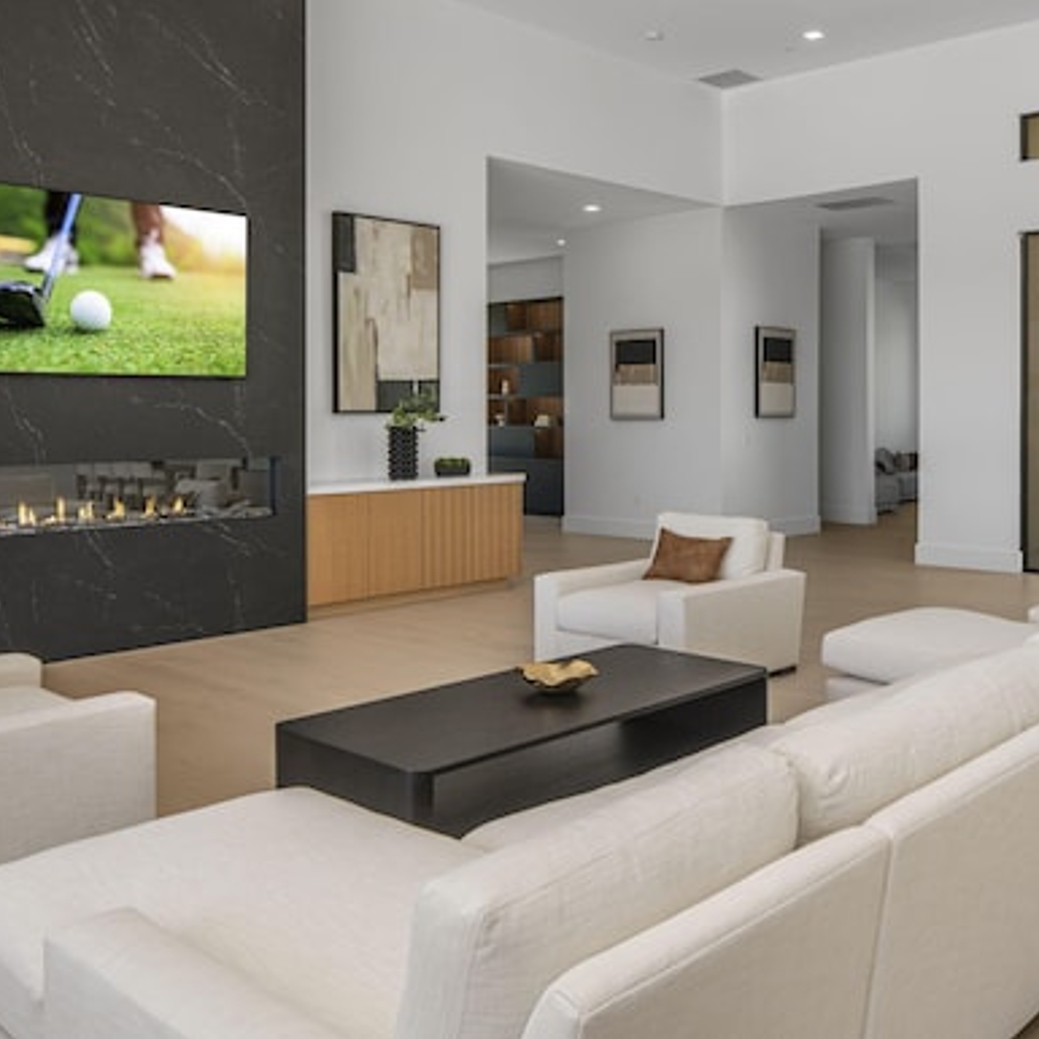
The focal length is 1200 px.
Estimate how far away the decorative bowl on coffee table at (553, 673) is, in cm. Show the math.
Edges: (521, 679), (598, 671)
Real size ≈ 23.1 cm
Apparent size = √((598 - 521)² + (679 - 671)²) = 77 px
Distance from the camera = focal length · real size / apparent size = 1200 · 23.1 / 77 = 360.0 cm
